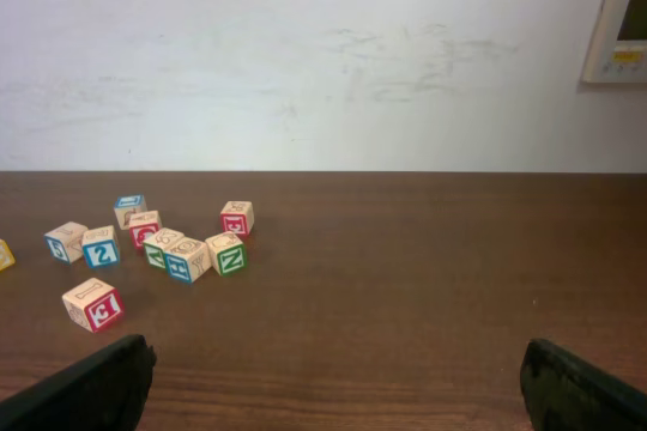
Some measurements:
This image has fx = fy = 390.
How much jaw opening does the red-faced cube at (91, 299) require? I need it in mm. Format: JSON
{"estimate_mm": 41}
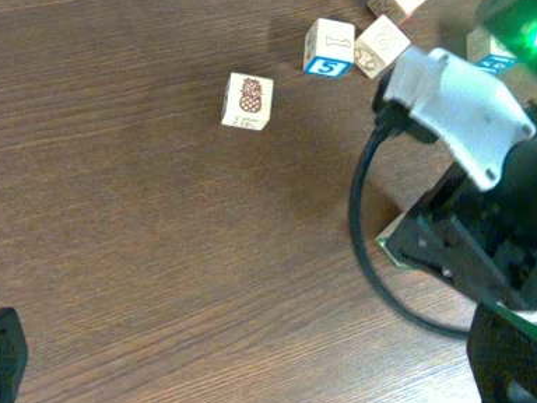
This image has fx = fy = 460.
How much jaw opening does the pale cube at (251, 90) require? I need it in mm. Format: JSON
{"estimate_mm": 31}
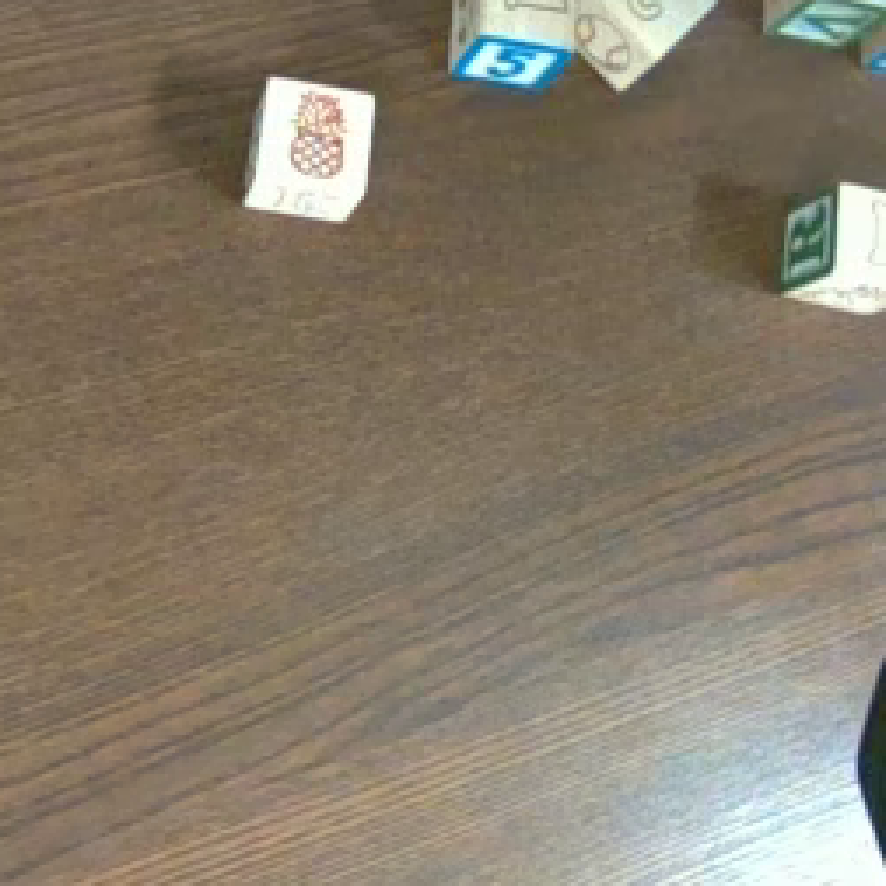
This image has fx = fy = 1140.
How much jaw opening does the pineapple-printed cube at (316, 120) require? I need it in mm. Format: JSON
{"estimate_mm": 32}
